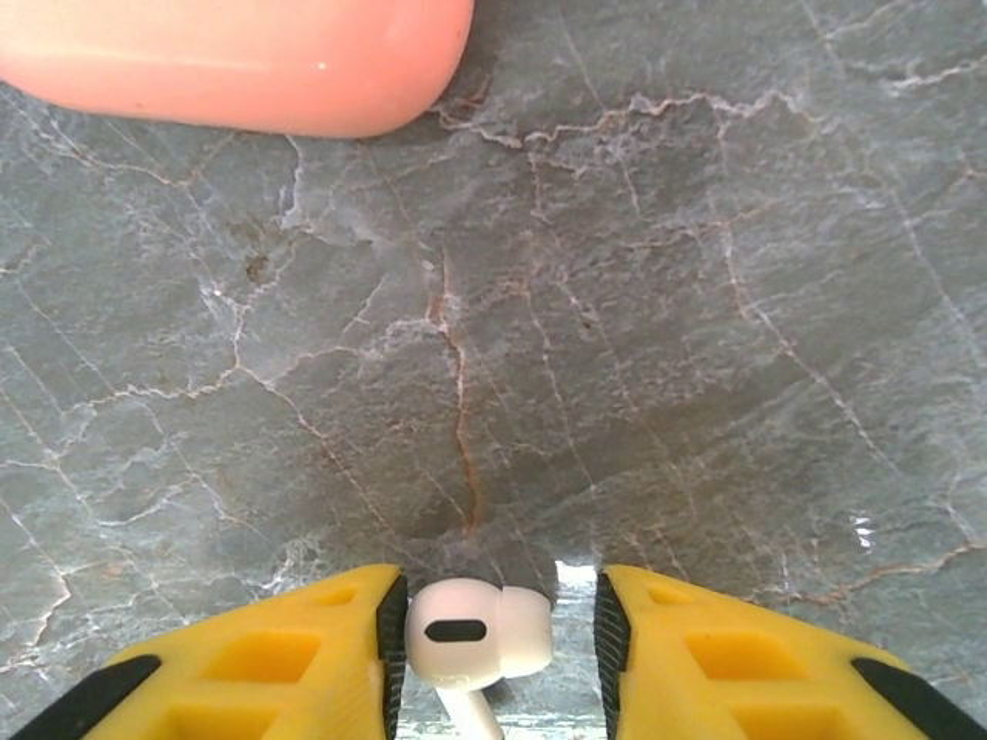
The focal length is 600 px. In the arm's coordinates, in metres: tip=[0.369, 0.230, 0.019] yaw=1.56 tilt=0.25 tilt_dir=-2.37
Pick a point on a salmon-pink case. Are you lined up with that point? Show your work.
Salmon-pink case: at (230, 60)
Spot straight below the gripper: (502, 591)
Offset right in the image ≈ -0.024 m
Offset up in the image ≈ 0.073 m
Image right, in the arm's axes = (cos(yaw), sin(yaw)) = (cos(1.56), sin(1.56)) = (0.011, 1.000)
Image up, in the arm's axes = (-sin(yaw), cos(yaw)) = (-1.000, 0.011)
Move = offset right × image right + offset up × image up = -0.024 × (0.011, 1.000) + 0.073 × (-1.000, 0.011) = (-0.073, -0.023) m
Target = tip + move = (0.369, 0.230) + (-0.073, -0.023) = (0.296, 0.207) m
Distance to move = √((-0.073)² + (-0.023)²) = 0.077 m
Lined up (within 0.02 m)? 0.077 ≥ 0.02, so no
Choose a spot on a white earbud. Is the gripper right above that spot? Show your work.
White earbud: at (471, 628)
Spot straight below the gripper: (502, 591)
Offset right in the image ≈ -0.002 m
Offset up in the image ≈ 0.001 m
Image right, in the arm's axes = (cos(yaw), sin(yaw)) = (cos(1.56), sin(1.56)) = (0.011, 1.000)
Image up, in the arm's axes = (-sin(yaw), cos(yaw)) = (-1.000, 0.011)
Move = offset right × image right + offset up × image up = -0.002 × (0.011, 1.000) + 0.001 × (-1.000, 0.011) = (-0.001, -0.002) m
Target = tip + move = (0.369, 0.230) + (-0.001, -0.002) = (0.368, 0.228) m
Distance to move = √((-0.001)² + (-0.002)²) = 0.002 m
Lined up (within 0.02 m)? 0.002 < 0.02, so yes
